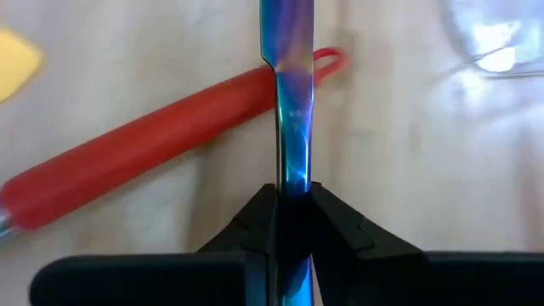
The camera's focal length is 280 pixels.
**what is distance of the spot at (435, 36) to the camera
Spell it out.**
One hundred forty-nine millimetres

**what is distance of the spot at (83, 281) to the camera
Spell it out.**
Thirty-five millimetres

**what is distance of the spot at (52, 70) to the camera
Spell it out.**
One hundred five millimetres

